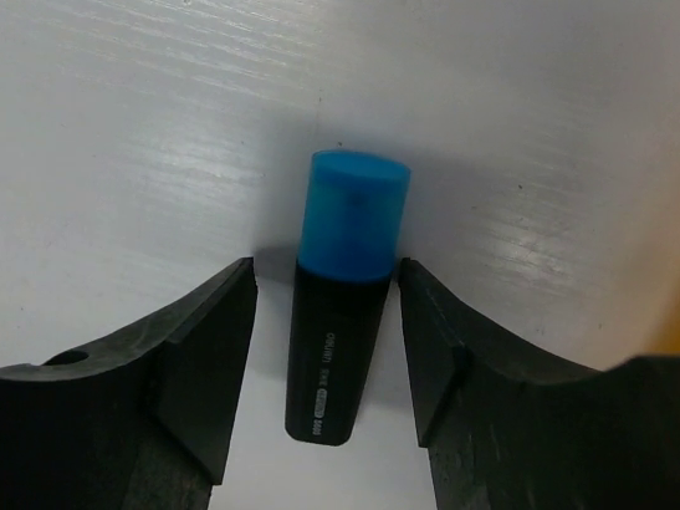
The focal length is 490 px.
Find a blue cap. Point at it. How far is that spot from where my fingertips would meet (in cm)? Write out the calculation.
Where the fingertips would meet: pixel (326, 270), depth ≈ 14.9 cm
Blue cap: pixel (353, 218), depth ≈ 12.4 cm
Ahead = object depth - fingertip depth = 12.4 - 14.9 = -2.5 cm
Right of the fingertips ≈ 0.8 cm
Down from the fingertips ≈ -1.6 cm
Distance = √(ahead² + right² + down²) = √((-2.5)² + 0.8² + (-1.6)²) = 3.1 cm
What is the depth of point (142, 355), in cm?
7.4
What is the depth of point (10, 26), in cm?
12.6
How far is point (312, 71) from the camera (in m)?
0.12
